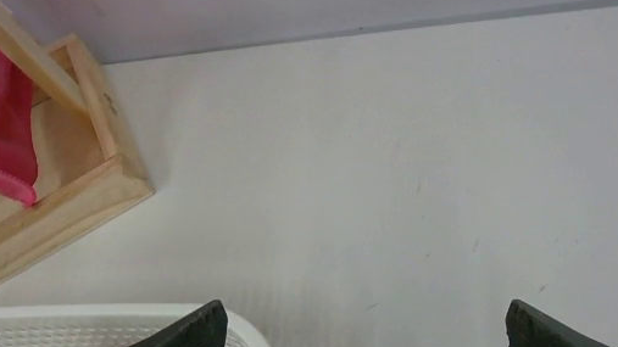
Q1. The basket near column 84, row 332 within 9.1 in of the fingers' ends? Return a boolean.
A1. False

